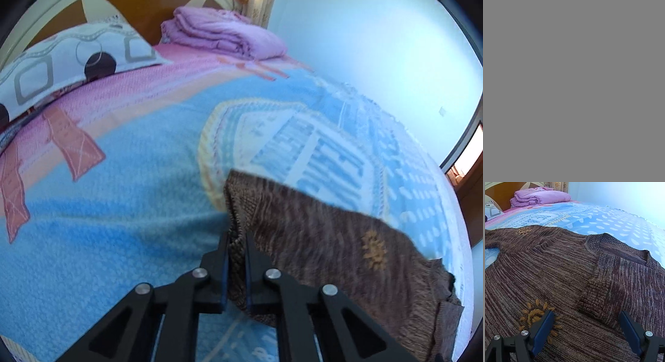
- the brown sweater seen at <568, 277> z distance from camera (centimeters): 15.5
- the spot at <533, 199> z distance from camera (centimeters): 74.7
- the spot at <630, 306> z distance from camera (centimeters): 10.9
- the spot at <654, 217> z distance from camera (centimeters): 133.5
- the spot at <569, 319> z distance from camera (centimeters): 10.7
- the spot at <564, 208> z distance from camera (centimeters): 58.6
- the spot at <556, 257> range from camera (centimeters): 19.1
